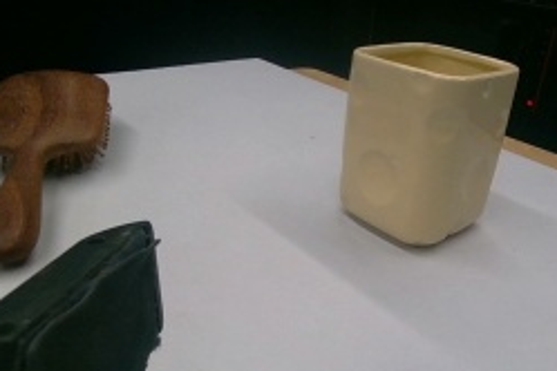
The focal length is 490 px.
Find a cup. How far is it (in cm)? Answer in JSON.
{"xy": [430, 90], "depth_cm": 25.5}
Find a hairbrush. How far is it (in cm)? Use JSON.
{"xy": [41, 126], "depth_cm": 33.2}
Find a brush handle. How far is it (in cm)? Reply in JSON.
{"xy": [5, 235], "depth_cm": 24.8}
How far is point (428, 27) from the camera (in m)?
1.591
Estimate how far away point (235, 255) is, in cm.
28.6
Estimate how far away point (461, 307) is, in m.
0.262
